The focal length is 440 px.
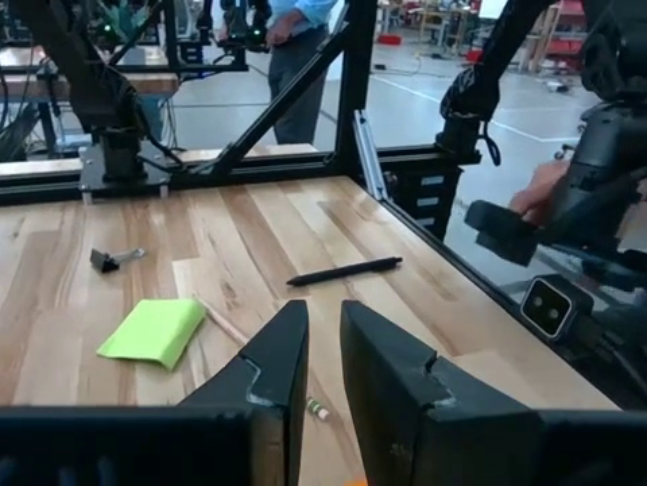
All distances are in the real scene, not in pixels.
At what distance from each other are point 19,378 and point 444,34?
5330mm

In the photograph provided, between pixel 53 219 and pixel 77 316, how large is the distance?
0.752ft

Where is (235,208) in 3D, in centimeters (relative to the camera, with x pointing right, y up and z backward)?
(-12.9, 5.0, -62.7)

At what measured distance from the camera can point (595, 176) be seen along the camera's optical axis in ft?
1.191

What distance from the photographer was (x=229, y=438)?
0.034 m

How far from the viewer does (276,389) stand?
63 mm

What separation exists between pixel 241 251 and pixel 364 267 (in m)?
0.148

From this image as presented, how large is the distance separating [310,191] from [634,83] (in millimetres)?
437

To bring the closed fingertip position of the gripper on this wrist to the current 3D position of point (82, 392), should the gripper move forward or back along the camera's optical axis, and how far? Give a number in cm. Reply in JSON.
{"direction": "forward", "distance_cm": 21.5}

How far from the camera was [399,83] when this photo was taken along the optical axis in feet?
15.036

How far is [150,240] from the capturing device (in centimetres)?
52.9

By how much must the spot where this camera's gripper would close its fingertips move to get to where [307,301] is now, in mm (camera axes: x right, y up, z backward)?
(-19, -40, -338)

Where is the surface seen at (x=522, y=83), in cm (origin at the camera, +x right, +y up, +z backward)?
(237.3, 191.7, -539.9)

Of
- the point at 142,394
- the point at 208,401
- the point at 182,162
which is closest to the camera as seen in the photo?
the point at 208,401

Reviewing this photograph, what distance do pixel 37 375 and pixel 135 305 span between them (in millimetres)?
108

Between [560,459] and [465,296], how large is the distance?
46.3 cm

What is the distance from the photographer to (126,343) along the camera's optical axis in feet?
1.204

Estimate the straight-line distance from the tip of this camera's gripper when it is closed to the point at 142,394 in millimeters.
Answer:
279

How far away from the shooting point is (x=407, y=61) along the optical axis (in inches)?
194.78

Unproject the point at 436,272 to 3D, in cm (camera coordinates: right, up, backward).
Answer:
(12.9, -3.4, -51.6)

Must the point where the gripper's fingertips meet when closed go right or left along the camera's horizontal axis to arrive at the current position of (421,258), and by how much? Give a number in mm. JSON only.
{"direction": "right", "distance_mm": 115}

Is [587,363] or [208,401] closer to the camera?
[208,401]

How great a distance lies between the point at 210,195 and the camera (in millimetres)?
659

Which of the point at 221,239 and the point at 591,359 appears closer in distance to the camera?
the point at 591,359

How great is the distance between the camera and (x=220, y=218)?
1.961 ft

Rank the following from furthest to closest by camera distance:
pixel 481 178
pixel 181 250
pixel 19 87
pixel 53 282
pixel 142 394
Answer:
1. pixel 481 178
2. pixel 19 87
3. pixel 181 250
4. pixel 53 282
5. pixel 142 394
